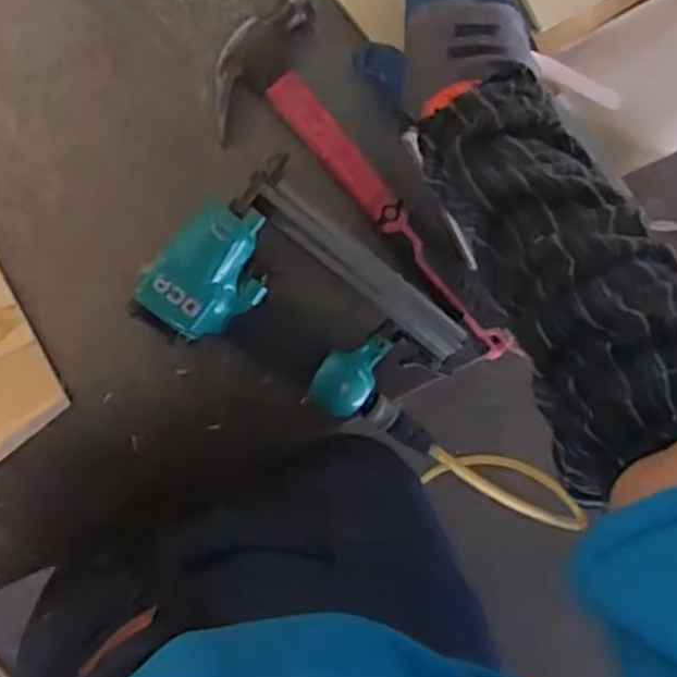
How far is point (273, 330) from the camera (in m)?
0.583
